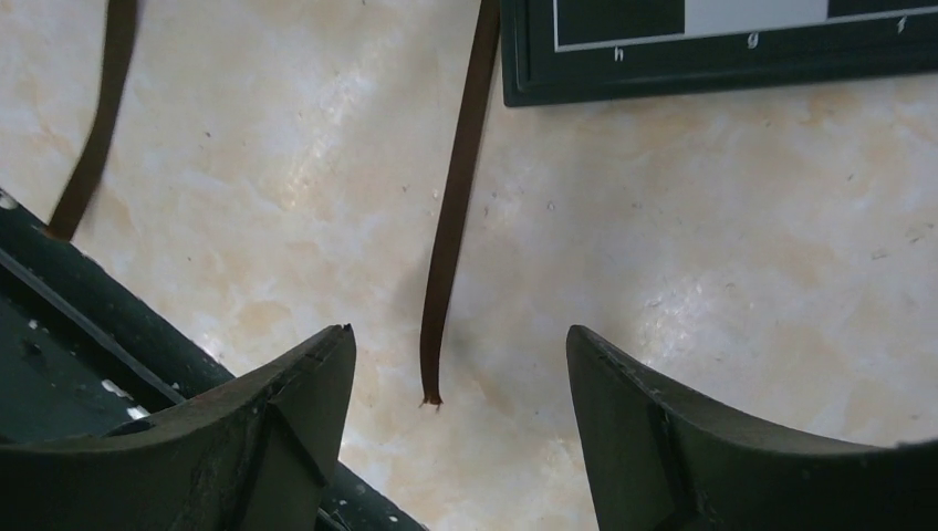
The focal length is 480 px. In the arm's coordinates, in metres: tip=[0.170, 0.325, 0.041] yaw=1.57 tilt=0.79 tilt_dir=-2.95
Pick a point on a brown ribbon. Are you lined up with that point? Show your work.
Brown ribbon: at (444, 259)
Spot straight below the gripper: (472, 317)
Error right in the picture ≈ -0.011 m
Error up in the picture ≈ 0.021 m
Picture right, in the arm's axes = (cos(yaw), sin(yaw)) = (cos(1.57), sin(1.57)) = (0.001, 1.000)
Picture up, in the arm's axes = (-sin(yaw), cos(yaw)) = (-1.000, 0.001)
Move = error right * picture right + error up * picture up = -0.011 * (0.001, 1.000) + 0.021 * (-1.000, 0.001) = (-0.021, -0.011) m
Goal = tip + move = (0.170, 0.325) + (-0.021, -0.011) = (0.149, 0.314) m
Length of the move = sqrt((-0.021)^2 + (-0.011)^2) = 0.024 m
Lined up (within 0.02 m)? 0.024 >= 0.02, so no
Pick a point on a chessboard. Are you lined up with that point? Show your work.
Chessboard: at (587, 49)
Spot straight below the gripper: (472, 317)
Error right in the picture ≈ 0.037 m
Error up in the picture ≈ 0.085 m
Picture right, in the arm's axes = (cos(yaw), sin(yaw)) = (cos(1.57), sin(1.57)) = (0.001, 1.000)
Picture up, in the arm's axes = (-sin(yaw), cos(yaw)) = (-1.000, 0.001)
Move = error right * picture right + error up * picture up = 0.037 * (0.001, 1.000) + 0.085 * (-1.000, 0.001) = (-0.085, 0.037) m
Goal = tip + move = (0.170, 0.325) + (-0.085, 0.037) = (0.085, 0.362) m
Length of the move = sqrt((-0.085)^2 + 0.037^2) = 0.093 m
Lined up (within 0.02 m)? 0.093 >= 0.02, so no
